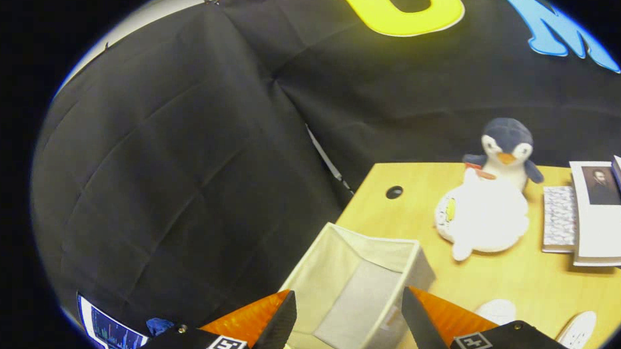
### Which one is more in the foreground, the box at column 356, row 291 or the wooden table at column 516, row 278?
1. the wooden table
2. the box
1

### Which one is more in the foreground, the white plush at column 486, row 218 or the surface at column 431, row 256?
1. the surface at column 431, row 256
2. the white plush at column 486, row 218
2

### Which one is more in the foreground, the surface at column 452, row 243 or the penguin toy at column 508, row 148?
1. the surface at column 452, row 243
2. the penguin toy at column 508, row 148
2

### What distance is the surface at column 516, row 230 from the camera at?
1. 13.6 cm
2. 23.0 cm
2

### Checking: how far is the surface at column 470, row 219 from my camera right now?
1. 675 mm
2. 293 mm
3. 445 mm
2

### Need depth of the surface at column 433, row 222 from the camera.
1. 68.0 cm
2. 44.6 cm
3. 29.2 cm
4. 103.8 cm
2

